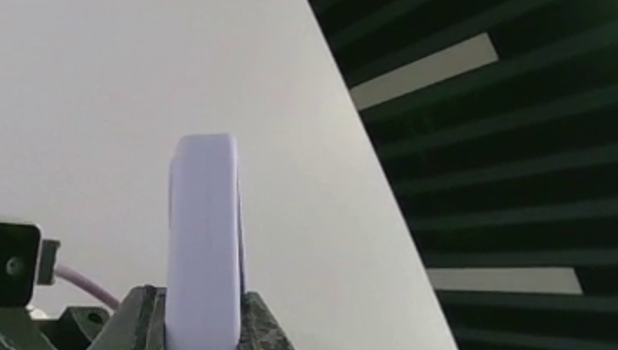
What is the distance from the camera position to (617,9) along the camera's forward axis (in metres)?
1.622

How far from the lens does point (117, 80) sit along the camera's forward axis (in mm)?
786

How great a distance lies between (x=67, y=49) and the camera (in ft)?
2.496

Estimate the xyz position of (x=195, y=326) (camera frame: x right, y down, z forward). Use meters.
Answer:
(-0.018, 0.023, 0.114)

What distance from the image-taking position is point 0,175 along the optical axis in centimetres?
71.0

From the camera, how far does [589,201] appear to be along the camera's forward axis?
1.838 m

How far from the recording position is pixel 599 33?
1666 mm

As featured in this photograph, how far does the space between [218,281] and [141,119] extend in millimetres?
701

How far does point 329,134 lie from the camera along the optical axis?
916 mm

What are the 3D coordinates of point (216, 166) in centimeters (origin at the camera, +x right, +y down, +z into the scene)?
(-1.7, -0.1, 13.2)

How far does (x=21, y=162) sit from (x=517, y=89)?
134.9 centimetres

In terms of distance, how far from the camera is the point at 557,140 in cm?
182.2

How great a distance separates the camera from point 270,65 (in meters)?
0.884

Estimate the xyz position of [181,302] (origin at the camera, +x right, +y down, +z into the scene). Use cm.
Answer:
(-2.0, 2.0, 11.7)
